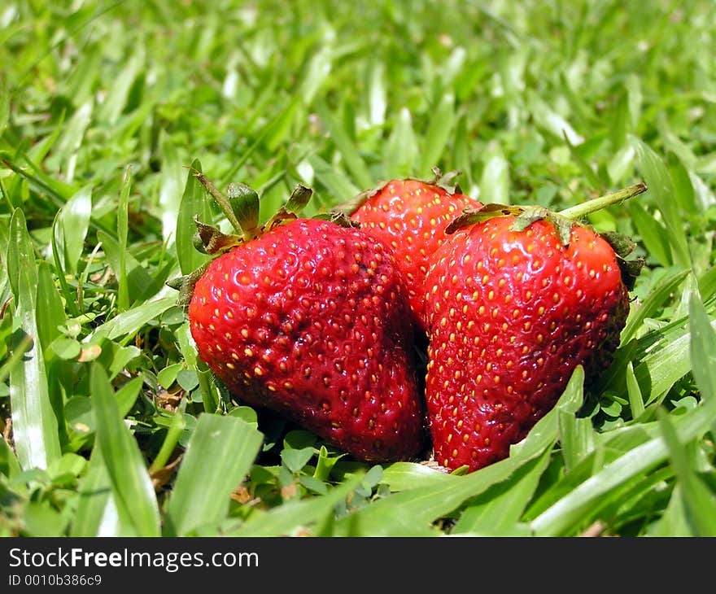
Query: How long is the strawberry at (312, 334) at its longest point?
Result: Around 5.4 centimetres long.
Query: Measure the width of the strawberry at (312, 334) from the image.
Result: roughly 3.2 centimetres
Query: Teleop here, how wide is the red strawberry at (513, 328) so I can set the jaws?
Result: That'd be about 3.0 centimetres.
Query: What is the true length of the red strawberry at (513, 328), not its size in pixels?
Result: About 5.2 centimetres, I think.
